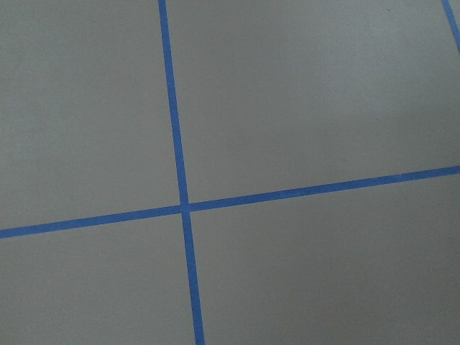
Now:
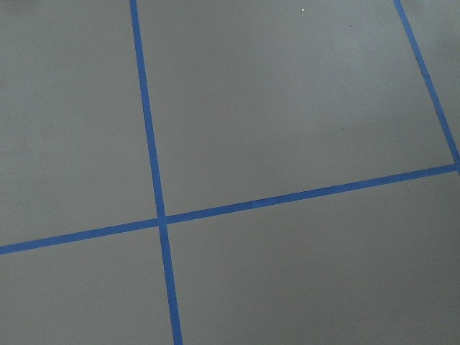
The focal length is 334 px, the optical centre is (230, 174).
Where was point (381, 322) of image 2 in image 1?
[411, 323]
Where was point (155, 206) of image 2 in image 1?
[178, 192]
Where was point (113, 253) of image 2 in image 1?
[133, 239]
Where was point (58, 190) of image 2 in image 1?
[78, 172]
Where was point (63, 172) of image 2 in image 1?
[83, 153]
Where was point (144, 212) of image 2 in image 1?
[166, 198]
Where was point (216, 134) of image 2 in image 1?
[244, 120]
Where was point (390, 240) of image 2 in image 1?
[424, 238]
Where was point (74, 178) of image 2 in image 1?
[94, 160]
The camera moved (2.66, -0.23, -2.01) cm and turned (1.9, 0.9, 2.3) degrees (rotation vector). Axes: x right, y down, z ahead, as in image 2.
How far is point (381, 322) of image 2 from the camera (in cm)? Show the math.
Match in image 1: (411, 323)
Lens distortion: small
With the camera's turn undone = (411, 323) rotated by (-1.9, -0.9, -2.3) degrees = (413, 328)
Shift in x = 413 - 381 = 32 px
Pixels from centre = 413 - 230 = 183 px
Depth = (focal length * move right - pixels from centre * move ahead) / shift = (334 * 2.66 - 183 * (-2.01)) / 32 = (888.44 - (-367.83)) / 32 = 1256.27 / 32 = 39.3 cm
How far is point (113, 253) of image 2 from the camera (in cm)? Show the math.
Match in image 1: (133, 239)
Lens distortion: small
With the camera's turn undone = (133, 239) rotated by (-1.9, -0.9, -2.3) degrees = (130, 255)
Shift in x = 130 - 113 = 17 px
Pixels from centre = 130 - 230 = -100 px
Depth = (focal length * move right - pixels from centre * move ahead) / shift = (334 * 2.66 - (-100) * (-2.01)) / 17 = (888.44 - 201) / 17 = 687.44 / 17 = 40.4 cm
